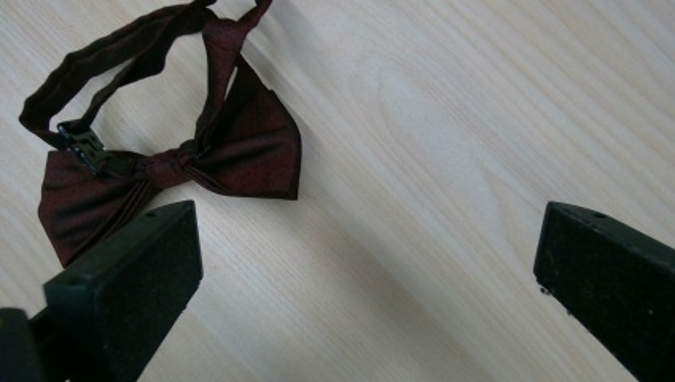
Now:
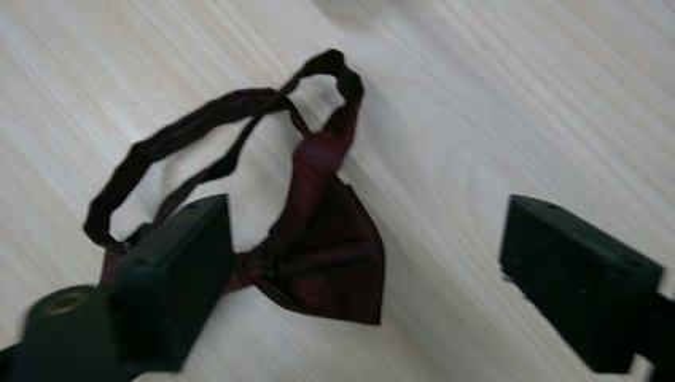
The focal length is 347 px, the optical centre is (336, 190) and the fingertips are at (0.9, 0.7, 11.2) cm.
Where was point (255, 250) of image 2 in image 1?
[186, 146]
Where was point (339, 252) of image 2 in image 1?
[259, 139]
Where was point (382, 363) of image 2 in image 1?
[310, 249]
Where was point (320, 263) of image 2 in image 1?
[243, 150]
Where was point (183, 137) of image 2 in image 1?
[118, 52]
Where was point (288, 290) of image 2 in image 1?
[217, 177]
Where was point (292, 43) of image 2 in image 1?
out of view
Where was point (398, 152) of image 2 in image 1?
[316, 62]
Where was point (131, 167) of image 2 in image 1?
[67, 76]
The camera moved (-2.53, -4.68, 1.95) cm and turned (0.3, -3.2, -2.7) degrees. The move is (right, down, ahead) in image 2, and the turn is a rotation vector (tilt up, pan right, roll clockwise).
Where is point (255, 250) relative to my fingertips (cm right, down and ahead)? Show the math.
In image 1: (186, 146)
Lens distortion: small
Without the rotation = (186, 146) rotated by (-0.3, 3.2, 2.7) degrees = (211, 142)
Parallax in y = 142 - 250 = -108 px
Pixels from centre = 142 - 190 = -48 px
Depth = (focal length · move down - pixels from centre · move ahead) / parallax = (347 · (-4.68) - (-48) · 1.95) / (-108) = (-1623.96 - (-93.6)) / (-108) = -1530.36 / (-108) = 14.2 cm
Right of the camera = (x - centre x) · depth / focal length = (255 - 336) · 14.2 / 347 = -3.3 cm
Down from the camera = (y - centre y) · depth / focal length = (250 - 190) · 14.2 / 347 = 2.5 cm
Offset = (right, down, depth) - fingertips = (-3.3, 2.5, 14.2) - (0.9, 0.7, 11.2) = (-4.2, 1.8, 3.0) cm
If I closed now, would that point be between the fingertips? no
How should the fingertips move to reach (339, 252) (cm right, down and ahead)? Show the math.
In image 1: (259, 139)
Lens distortion: small
Without the rotation = (259, 139) rotated by (-0.3, 3.2, 2.7) degrees = (282, 138)
Parallax in y = 138 - 252 = -114 px
Pixels from centre = 138 - 190 = -52 px
Depth = (focal length · move down - pixels from centre · move ahead) / parallax = (347 · (-4.68) - (-52) · 1.95) / (-114) = (-1623.96 - (-101.4)) / (-114) = -1522.56 / (-114) = 13.4 cm
Right of the camera = (x - centre x) · depth / focal length = (339 - 336) · 13.4 / 347 = 0.1 cm
Down from the camera = (y - centre y) · depth / focal length = (252 - 190) · 13.4 / 347 = 2.4 cm
Offset = (right, down, depth) - fingertips = (0.1, 2.4, 13.4) - (0.9, 0.7, 11.2) = (-0.8, 1.7, 2.2) cm
If I closed now, would that point be between the fingertips? no
